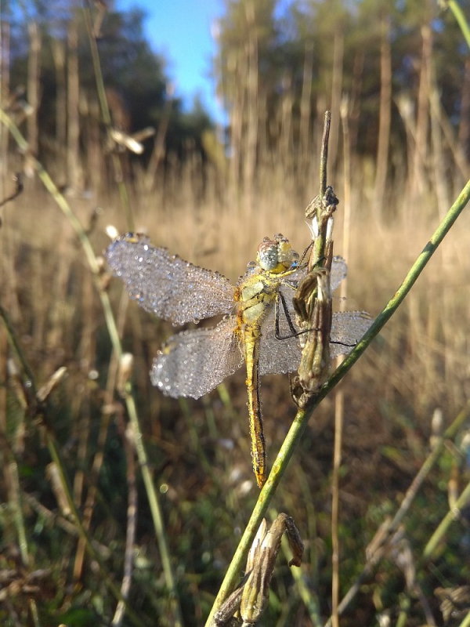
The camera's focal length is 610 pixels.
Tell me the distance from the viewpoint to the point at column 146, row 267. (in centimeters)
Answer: approximately 9.7 cm
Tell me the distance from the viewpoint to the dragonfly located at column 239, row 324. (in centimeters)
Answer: approximately 9.4 cm
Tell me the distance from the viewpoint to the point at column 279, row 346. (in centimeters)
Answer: approximately 9.1 cm
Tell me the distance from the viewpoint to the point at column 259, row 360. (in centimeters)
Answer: approximately 9.1 cm
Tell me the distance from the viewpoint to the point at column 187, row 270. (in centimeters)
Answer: approximately 10.0 cm
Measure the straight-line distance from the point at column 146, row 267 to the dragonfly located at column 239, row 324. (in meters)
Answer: approximately 0.018 m
